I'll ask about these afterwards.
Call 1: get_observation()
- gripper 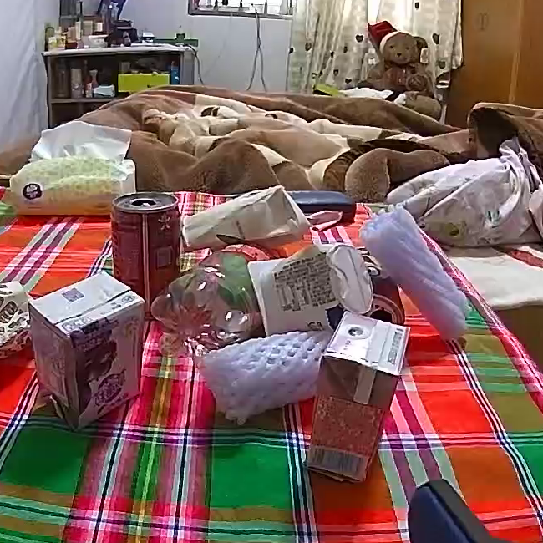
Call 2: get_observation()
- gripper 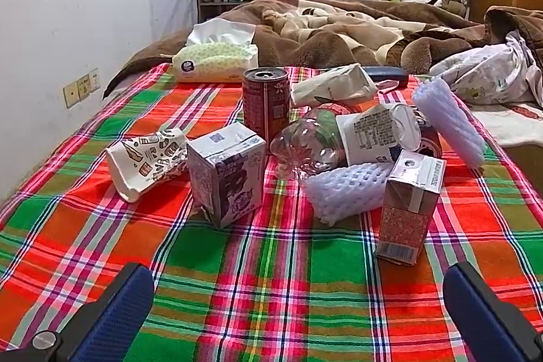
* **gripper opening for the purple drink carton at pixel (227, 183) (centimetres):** 6.5
